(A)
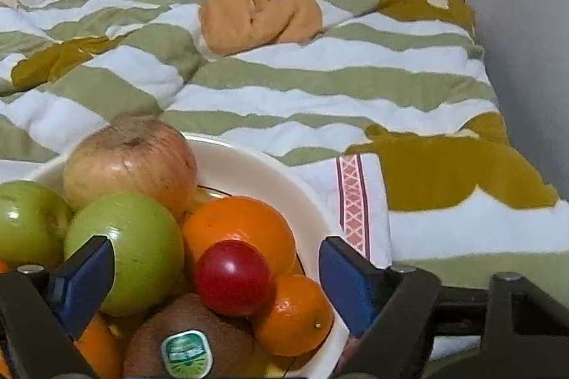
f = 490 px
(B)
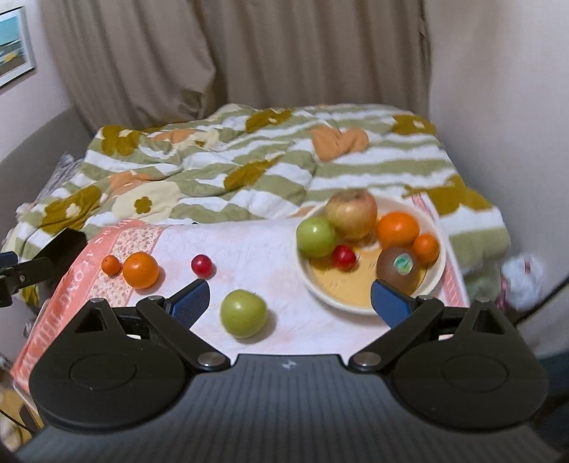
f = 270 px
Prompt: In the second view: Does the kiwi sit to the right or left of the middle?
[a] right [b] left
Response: a

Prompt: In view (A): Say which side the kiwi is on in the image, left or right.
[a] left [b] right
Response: a

